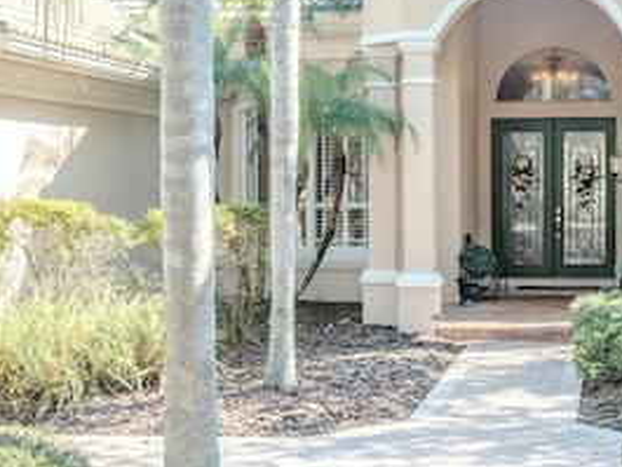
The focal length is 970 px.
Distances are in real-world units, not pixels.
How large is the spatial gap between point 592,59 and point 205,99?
12.7 meters

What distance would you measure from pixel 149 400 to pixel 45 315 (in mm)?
1421

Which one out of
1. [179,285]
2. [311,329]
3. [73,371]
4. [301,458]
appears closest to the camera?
[179,285]

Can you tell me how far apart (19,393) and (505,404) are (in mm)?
4528

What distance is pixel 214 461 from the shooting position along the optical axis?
17.6 ft

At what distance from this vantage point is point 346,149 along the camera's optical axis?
1516 centimetres

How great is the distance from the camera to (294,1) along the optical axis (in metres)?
9.80

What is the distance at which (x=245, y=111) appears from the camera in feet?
54.5

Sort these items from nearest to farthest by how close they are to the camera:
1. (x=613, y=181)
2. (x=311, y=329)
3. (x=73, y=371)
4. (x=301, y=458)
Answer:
(x=301, y=458)
(x=73, y=371)
(x=311, y=329)
(x=613, y=181)

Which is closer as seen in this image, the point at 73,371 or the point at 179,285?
the point at 179,285

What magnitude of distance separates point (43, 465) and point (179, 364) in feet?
2.66

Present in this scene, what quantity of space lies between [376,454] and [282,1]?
182 inches

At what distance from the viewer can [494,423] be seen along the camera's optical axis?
8.43 meters

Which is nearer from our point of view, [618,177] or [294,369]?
[294,369]

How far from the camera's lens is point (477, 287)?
1532cm

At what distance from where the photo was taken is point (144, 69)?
15.7 meters

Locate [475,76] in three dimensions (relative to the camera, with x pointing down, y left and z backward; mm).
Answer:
(-2760, -2880, -16668)

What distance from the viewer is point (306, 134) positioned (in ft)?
42.3

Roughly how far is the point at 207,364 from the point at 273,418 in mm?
3625

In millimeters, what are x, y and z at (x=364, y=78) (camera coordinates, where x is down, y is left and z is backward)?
(-2220, -783, -13812)

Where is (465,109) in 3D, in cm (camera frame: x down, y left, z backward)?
(-210, -261, -1605)

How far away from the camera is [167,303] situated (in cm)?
534

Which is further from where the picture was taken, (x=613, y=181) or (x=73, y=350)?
(x=613, y=181)
